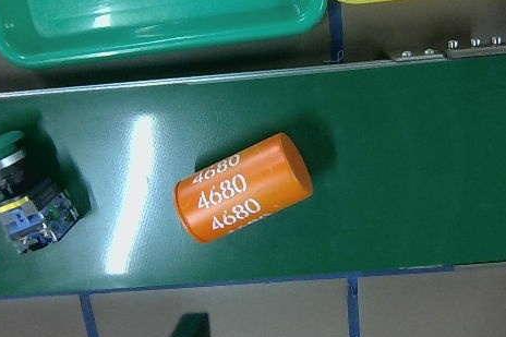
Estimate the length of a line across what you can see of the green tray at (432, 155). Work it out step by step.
Real span: about 15.1 cm
Edges: (261, 73), (277, 277)
Apparent span = sqrt((277 - 261)^2 + (277 - 73)^2) = 205 px
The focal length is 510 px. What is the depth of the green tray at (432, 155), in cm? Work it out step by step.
Distance = focal length * real span / apparent span = 510 * 15.1 / 205 = 37.6 cm
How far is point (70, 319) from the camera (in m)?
0.469
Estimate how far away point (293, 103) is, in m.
0.341
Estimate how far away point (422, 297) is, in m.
0.458
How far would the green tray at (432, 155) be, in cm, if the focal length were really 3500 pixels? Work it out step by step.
Distance = focal length * real span / apparent span = 3500 * 15.1 / 205 = 257.8 cm
